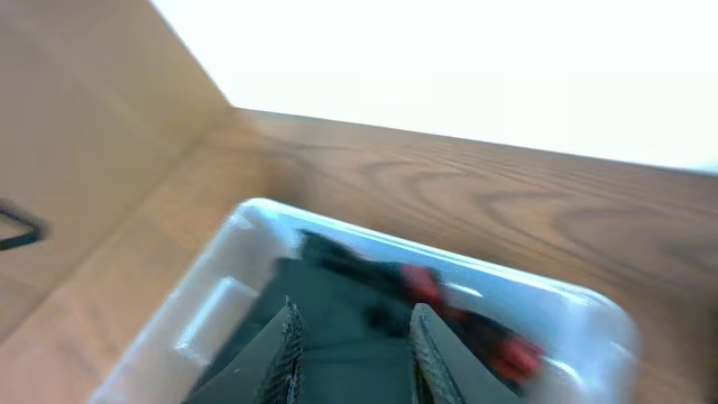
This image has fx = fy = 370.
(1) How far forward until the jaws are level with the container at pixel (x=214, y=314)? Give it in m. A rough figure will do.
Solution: 0.25 meters
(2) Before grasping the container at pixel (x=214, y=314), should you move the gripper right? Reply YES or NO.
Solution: NO
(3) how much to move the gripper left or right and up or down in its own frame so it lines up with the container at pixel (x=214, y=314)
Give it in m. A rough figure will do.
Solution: left: 0.16 meters, down: 0.22 meters
